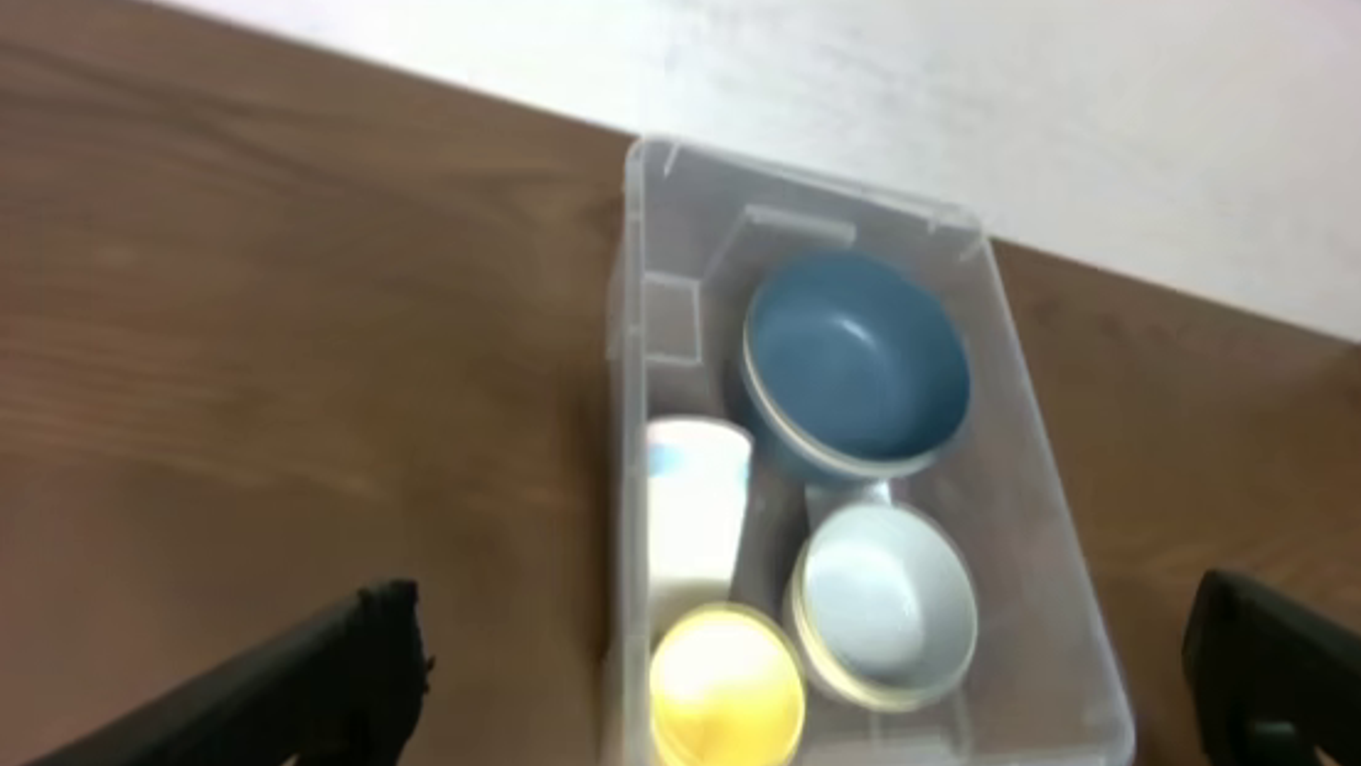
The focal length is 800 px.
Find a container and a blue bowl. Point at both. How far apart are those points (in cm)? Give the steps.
Container: pixel (729, 215), depth ≈ 57.7 cm
Blue bowl: pixel (850, 358), depth ≈ 60.3 cm
Difference in the image plane ≈ 13.6 cm
Depth difference = 60.3 - 57.7 = 2.6 cm
Straight-line distance = √(difference in the image plane² + depth difference²) = √(13.6² + 2.6²) = 13.8 cm
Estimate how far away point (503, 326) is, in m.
0.55
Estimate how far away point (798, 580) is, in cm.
47.3
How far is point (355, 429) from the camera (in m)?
0.48
